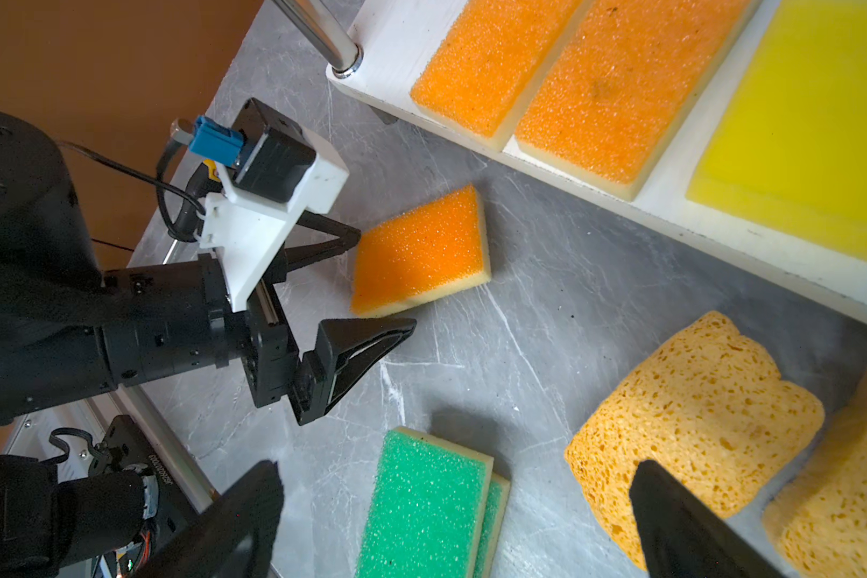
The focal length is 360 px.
[request] fingers to the orange sponge near (474, 88) how far
(Unit: centimetres) Round it. Number only.
[reply] 19
[request] How long is a straight line from the fingertips to the green sponge near (421, 541) (centimetres)? Round it. Number only.
[reply] 15
[request] Should the TCP slide left or right to align with the yellow sponge near (840, 144)?
[reply] right
[request] What is the current distance between the fingertips and the orange-topped sponge near (421, 259) (centimetres)? Round it. Number only.
[reply] 19
[request] Give me the depth of the yellow sponge near (840, 144). (Unit: centimetres) Round it. Number only.
[reply] 13
[request] Give the vertical distance between the gripper's pointing direction and the yellow sponge near (840, 144) in the hand-mounted camera view. (Unit: centimetres) Round it. Number only. Use signs: + is down.
[reply] -7
